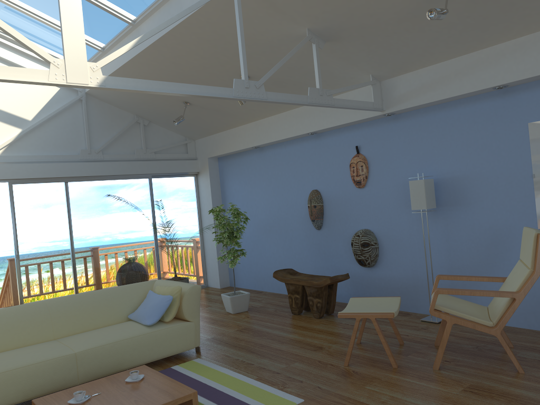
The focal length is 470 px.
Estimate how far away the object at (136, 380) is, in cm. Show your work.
Endpoints: (124, 380), (143, 377)
True size ≈ 13.4 cm
Size in the image = sqrt((143 - 124)^2 + (380 - 377)^2) = 19 px
Depth = focal length * true size / size in the image = 470 * 13.4 / 19 = 331.5 cm
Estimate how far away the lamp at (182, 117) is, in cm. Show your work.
Endpoints: (188, 102), (175, 125)
True size ≈ 37.1 cm
Size in the image = sqrt((188 - 175)^2 + (125 - 102)^2) = 26 px
Depth = focal length * true size / size in the image = 470 * 37.1 / 26 = 670.7 cm
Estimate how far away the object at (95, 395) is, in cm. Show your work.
Endpoints: (90, 396), (101, 392)
True size ≈ 7.2 cm
Size in the image = sqrt((101 - 90)^2 + (396 - 392)^2) = 12 px
Depth = focal length * true size / size in the image = 470 * 7.2 / 12 = 282.0 cm
